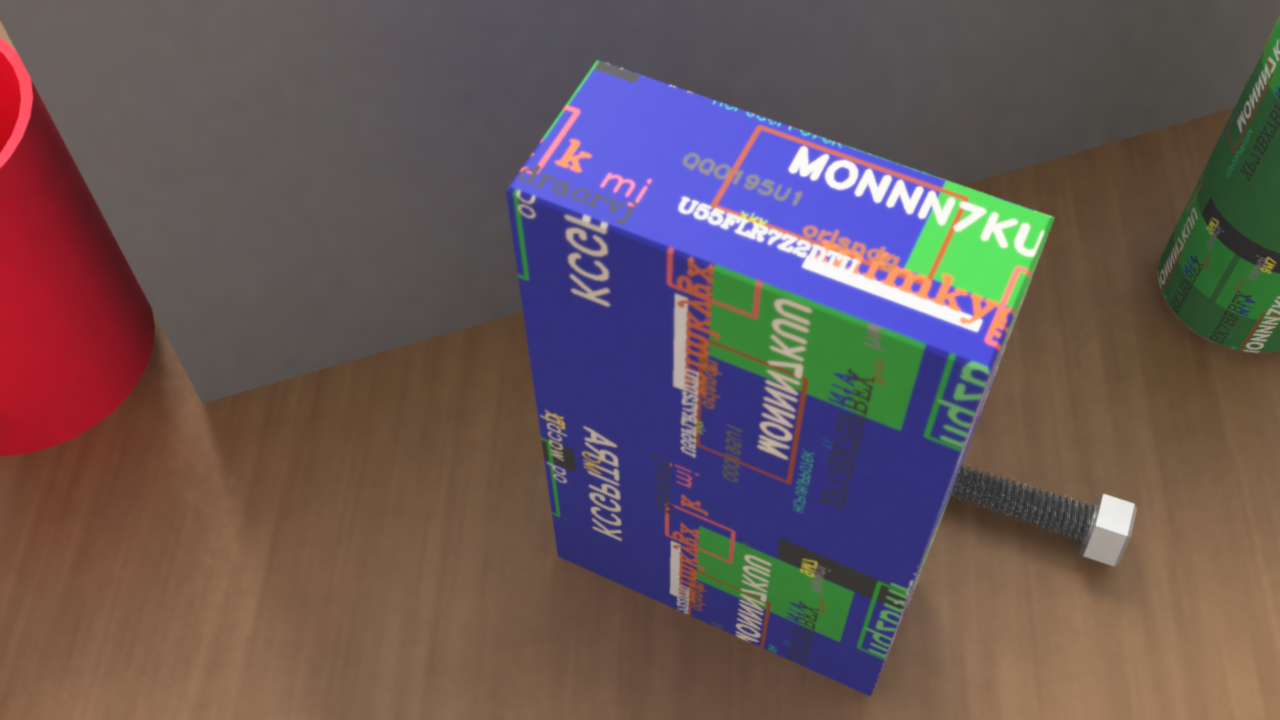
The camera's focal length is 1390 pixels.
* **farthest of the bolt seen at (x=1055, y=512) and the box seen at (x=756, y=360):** bolt
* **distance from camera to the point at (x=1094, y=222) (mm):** 475
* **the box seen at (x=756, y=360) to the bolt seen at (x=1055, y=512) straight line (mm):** 163
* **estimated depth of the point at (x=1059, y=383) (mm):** 440
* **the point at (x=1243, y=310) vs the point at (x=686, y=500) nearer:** point at (x=686, y=500)
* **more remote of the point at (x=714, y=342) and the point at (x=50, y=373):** point at (x=50, y=373)
